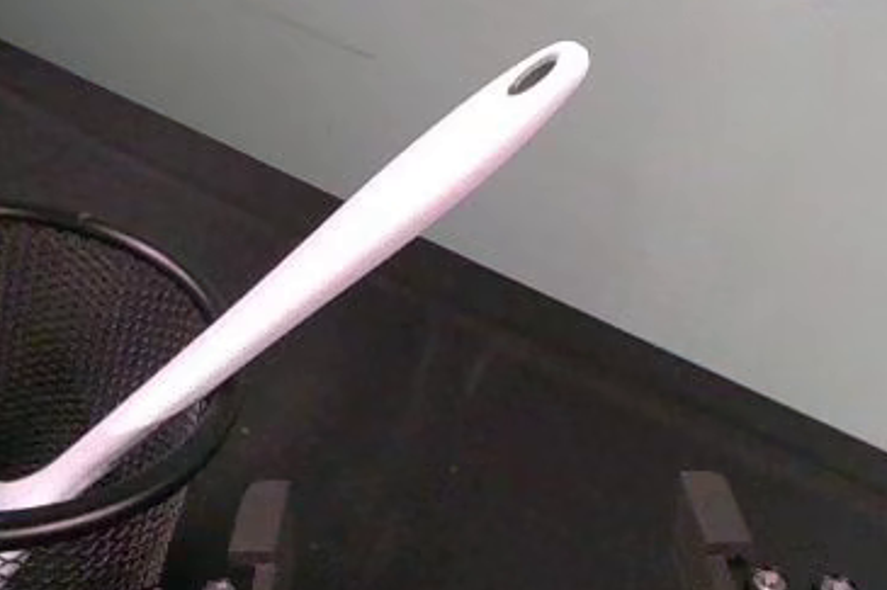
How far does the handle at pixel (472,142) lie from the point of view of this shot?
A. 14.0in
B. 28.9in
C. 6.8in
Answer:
C
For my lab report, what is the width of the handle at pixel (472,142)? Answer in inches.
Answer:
0.4in
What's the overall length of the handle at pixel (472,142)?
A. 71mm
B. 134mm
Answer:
B
